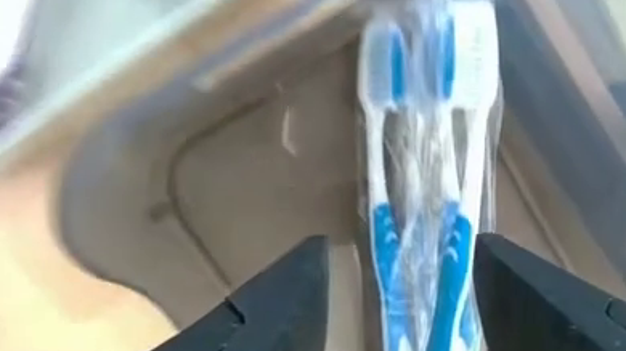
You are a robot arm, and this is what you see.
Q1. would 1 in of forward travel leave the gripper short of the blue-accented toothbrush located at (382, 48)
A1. yes

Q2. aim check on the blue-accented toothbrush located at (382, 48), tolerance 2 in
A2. yes

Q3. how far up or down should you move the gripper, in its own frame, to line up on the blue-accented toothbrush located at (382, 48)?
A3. up 1.3 in

